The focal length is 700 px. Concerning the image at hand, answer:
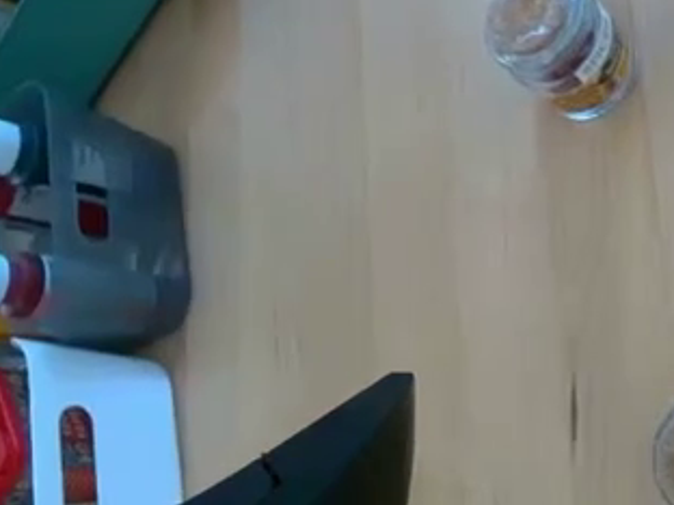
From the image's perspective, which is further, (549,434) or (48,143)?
(48,143)

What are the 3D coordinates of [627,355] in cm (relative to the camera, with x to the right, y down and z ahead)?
(10.8, 3.8, 24.5)

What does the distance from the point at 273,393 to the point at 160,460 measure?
0.08m

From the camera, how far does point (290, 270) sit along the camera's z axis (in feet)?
1.24

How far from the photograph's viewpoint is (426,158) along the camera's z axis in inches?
12.91

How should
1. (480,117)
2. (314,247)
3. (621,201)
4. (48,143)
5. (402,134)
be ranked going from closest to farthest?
(621,201), (480,117), (402,134), (314,247), (48,143)

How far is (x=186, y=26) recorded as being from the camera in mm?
483

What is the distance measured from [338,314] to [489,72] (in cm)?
13.6

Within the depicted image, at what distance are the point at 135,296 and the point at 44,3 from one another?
19.3cm

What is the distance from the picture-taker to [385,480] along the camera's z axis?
8.5 cm

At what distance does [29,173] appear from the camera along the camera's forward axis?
1.357 feet

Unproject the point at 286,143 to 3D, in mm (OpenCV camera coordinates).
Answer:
(-25, -59, 397)

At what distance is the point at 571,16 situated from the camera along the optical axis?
22.8 centimetres

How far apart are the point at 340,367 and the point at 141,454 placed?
5.02 inches

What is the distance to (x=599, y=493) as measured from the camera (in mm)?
243

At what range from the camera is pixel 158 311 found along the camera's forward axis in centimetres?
41.9

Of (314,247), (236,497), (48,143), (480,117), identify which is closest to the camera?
(236,497)

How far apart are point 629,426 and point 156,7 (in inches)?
16.51

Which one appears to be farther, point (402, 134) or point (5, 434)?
point (5, 434)

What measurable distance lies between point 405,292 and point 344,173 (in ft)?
0.25

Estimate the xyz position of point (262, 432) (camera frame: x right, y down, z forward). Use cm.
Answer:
(-3.7, 9.3, 37.2)

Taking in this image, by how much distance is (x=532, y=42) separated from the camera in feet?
0.77

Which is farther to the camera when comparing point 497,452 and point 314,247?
point 314,247
